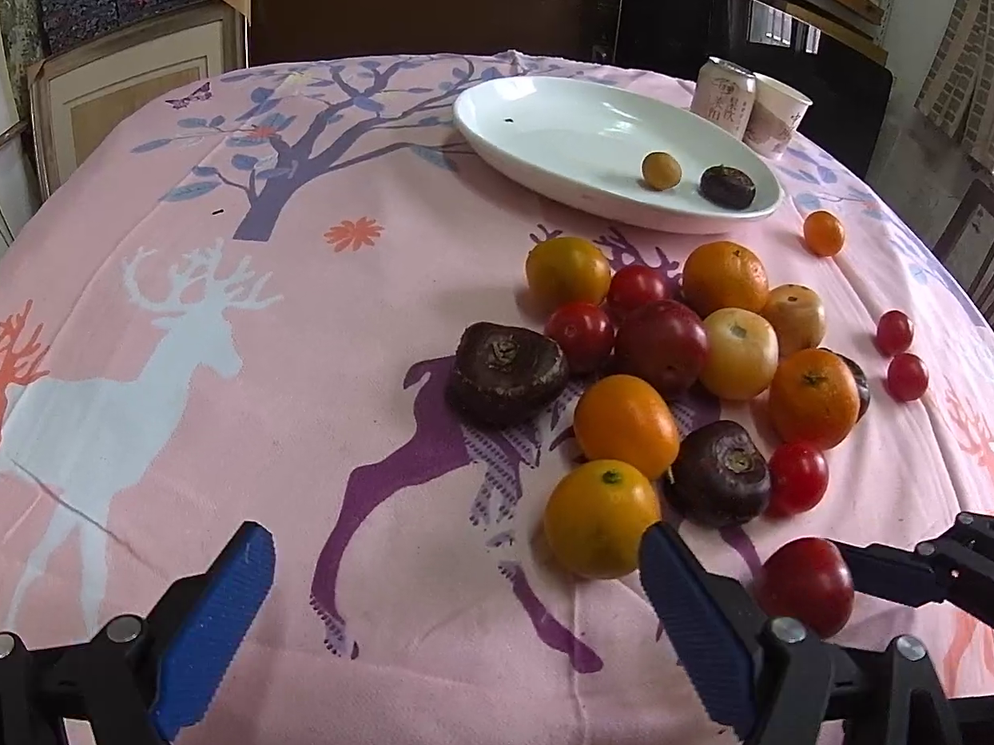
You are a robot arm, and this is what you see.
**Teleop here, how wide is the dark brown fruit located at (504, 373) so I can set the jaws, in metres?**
0.040 metres

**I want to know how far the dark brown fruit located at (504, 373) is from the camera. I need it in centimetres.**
17.9 centimetres

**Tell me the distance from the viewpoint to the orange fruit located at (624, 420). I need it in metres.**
0.156 metres

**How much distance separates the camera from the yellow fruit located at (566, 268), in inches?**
7.9 inches

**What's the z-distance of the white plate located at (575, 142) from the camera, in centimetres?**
35.7 centimetres

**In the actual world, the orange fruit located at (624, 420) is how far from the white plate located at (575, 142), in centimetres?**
29.9 centimetres

